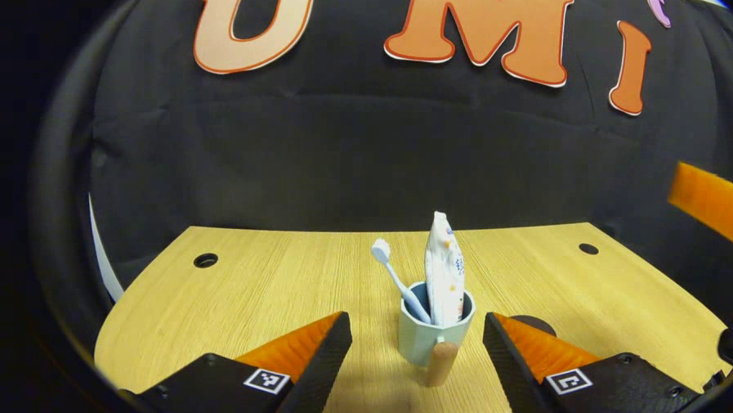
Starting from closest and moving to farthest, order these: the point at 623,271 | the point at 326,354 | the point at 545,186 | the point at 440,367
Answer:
the point at 326,354
the point at 440,367
the point at 623,271
the point at 545,186

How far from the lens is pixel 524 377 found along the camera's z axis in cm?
6.7

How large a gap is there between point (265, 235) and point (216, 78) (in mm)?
413

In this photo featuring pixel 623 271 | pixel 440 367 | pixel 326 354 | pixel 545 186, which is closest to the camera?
pixel 326 354

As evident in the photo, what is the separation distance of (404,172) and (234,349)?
473 mm

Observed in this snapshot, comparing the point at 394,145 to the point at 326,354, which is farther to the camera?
the point at 394,145

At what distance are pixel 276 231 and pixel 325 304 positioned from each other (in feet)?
0.95

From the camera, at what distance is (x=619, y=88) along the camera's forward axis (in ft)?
1.23

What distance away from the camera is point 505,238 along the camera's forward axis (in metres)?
0.55

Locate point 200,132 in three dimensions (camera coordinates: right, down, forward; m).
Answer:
(-0.375, -0.178, 0.472)

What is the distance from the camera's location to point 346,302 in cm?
39.0

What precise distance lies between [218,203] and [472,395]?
0.65 metres

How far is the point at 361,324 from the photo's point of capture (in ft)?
1.12

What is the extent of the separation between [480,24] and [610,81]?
405mm

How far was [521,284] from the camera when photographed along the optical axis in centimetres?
39.6

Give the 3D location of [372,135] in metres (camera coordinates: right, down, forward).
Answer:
(0.008, -0.155, 0.487)

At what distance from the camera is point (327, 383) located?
10.0 cm

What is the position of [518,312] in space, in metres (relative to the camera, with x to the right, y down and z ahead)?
(0.229, 0.194, 0.328)

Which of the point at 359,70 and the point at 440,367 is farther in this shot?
the point at 359,70

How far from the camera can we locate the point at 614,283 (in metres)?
0.34

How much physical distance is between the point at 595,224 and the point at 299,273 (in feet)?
2.88

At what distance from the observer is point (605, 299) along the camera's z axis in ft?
0.99
